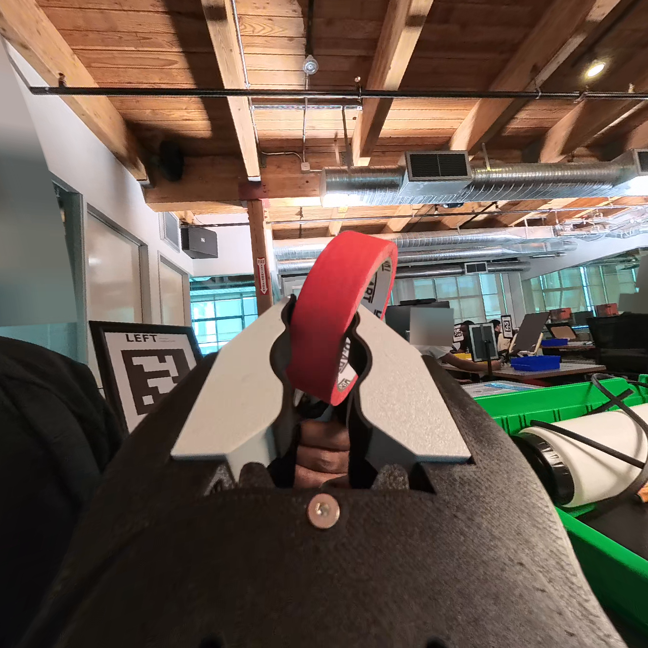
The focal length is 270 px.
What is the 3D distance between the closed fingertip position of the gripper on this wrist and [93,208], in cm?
312.4

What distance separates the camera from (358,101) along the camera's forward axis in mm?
2572

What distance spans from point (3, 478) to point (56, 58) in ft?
10.13

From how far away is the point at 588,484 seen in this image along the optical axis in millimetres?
243

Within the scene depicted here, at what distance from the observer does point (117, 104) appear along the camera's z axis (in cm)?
248.1

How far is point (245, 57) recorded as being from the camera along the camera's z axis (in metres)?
2.18

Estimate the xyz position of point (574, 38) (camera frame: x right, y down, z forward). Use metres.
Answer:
(1.798, -2.051, 1.954)

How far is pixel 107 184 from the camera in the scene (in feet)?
8.31

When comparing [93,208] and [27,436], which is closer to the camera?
[27,436]

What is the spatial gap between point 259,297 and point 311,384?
10.428 feet

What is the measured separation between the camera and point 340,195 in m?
2.90

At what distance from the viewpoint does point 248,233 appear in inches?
174.80

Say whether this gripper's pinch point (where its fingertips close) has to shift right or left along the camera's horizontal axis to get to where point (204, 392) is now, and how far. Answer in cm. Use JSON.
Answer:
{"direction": "left", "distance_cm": 3.2}

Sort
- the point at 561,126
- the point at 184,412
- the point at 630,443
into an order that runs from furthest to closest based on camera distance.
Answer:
the point at 561,126 > the point at 630,443 > the point at 184,412

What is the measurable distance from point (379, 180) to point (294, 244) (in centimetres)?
226.9

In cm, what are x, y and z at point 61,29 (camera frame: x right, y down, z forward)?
(-184.1, -206.8, 190.8)

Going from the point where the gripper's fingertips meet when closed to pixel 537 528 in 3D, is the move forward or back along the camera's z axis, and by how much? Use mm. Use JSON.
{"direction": "back", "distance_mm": 100}

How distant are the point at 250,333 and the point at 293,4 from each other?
284.7 centimetres

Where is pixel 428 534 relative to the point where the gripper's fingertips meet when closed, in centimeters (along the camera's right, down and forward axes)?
(2.1, 5.2, -10.5)

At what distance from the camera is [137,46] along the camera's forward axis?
2046 mm

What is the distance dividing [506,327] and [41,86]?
188.53 inches

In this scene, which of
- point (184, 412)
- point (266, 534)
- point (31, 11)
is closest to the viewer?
point (266, 534)

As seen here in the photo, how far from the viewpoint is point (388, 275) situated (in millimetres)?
177

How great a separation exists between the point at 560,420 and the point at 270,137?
11.863 ft

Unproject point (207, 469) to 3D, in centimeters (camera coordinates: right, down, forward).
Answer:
(-2.6, 3.3, 6.1)

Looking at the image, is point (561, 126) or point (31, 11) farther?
point (561, 126)

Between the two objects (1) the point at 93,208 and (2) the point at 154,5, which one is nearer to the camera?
(2) the point at 154,5
